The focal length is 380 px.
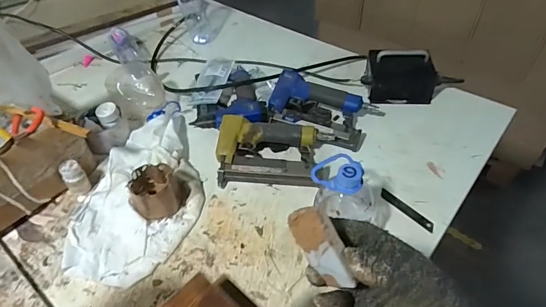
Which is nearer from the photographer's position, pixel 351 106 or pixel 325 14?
pixel 351 106

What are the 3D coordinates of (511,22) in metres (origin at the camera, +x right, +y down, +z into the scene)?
(0.840, -0.463, 1.341)

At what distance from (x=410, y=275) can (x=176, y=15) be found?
975 millimetres

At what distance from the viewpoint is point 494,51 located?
4.633 feet

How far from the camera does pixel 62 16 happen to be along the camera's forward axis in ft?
3.263

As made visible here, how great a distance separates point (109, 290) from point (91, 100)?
1.560 feet

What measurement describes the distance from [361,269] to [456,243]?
1.534m

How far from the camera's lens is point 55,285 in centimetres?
54.0

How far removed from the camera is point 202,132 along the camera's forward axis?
0.750m

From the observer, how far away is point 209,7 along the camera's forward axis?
1.117m

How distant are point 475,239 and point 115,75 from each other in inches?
58.86

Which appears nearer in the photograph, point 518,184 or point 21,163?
point 21,163

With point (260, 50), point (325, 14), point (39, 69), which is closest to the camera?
point (39, 69)

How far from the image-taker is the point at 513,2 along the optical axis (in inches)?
51.69

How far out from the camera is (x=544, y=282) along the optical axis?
1413 millimetres

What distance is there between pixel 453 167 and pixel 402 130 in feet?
0.401

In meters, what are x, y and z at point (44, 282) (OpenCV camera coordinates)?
(-0.328, 0.185, 0.547)

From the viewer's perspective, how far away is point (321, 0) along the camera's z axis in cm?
172.9

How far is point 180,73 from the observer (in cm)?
90.9

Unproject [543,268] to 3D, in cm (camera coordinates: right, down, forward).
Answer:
(101.0, 42.9, 142.5)

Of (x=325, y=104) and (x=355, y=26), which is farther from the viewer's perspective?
(x=355, y=26)

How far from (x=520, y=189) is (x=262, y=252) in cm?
148.7

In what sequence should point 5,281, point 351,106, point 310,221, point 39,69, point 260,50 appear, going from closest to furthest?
point 310,221, point 5,281, point 39,69, point 351,106, point 260,50
